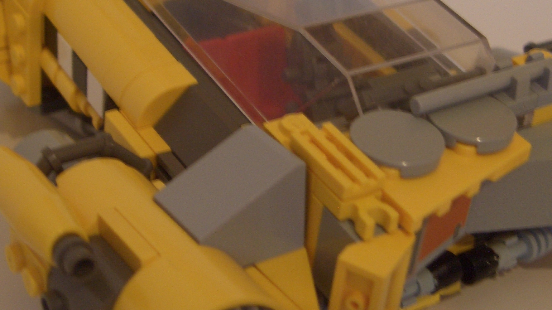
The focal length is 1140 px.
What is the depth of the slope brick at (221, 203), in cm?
18.7
